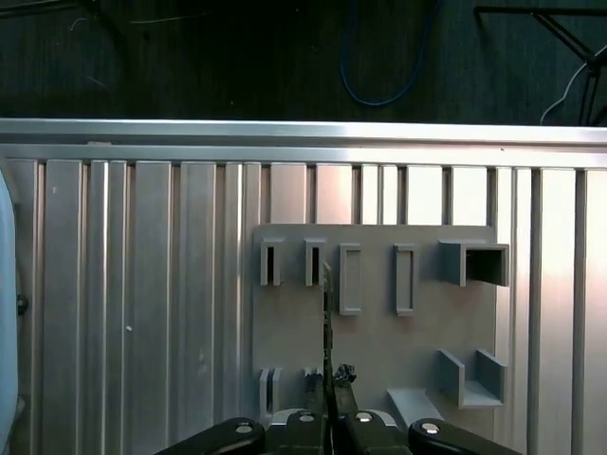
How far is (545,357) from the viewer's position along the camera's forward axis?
0.326 m

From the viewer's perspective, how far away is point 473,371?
31.8 centimetres

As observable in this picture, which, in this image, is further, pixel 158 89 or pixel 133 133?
pixel 158 89

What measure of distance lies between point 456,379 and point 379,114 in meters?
0.957

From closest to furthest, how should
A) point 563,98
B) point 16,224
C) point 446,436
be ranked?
point 446,436
point 16,224
point 563,98

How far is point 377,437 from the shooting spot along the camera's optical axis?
0.101 meters

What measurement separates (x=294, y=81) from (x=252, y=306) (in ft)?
3.107

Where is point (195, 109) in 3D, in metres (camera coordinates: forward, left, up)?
(1.121, 0.318, 0.369)

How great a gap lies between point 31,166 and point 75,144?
0.136 feet

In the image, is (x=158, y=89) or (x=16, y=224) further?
(x=158, y=89)

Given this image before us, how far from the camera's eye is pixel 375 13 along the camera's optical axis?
112.5 cm

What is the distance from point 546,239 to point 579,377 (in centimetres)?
12.6

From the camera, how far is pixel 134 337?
1.074 feet

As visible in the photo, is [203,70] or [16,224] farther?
[203,70]

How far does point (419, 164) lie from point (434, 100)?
2.971 ft

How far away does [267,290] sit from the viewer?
0.322 meters

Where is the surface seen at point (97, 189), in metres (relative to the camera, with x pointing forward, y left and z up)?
(0.328, 0.180, 0.038)

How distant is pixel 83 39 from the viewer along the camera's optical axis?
114.2cm

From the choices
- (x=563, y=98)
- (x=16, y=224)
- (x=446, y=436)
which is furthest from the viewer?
(x=563, y=98)

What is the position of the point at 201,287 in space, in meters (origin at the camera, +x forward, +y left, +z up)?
(0.327, 0.087, -0.048)

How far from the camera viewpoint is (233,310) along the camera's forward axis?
32.7cm

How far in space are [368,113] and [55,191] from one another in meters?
0.947

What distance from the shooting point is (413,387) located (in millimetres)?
321
